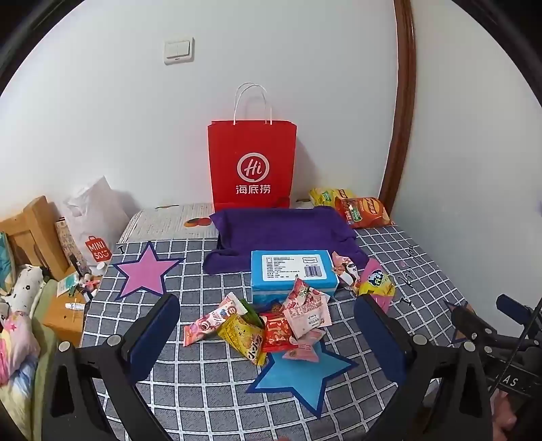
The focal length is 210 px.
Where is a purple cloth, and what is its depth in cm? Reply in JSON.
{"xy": [245, 230], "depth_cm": 55.1}
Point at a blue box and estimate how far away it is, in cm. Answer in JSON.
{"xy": [275, 270], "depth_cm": 36.6}
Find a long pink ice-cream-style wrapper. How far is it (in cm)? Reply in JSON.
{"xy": [206, 325], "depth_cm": 28.9}
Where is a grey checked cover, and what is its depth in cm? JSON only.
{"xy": [194, 388], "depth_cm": 22.7}
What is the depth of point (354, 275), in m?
0.367
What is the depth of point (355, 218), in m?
0.578
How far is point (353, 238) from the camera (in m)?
0.495
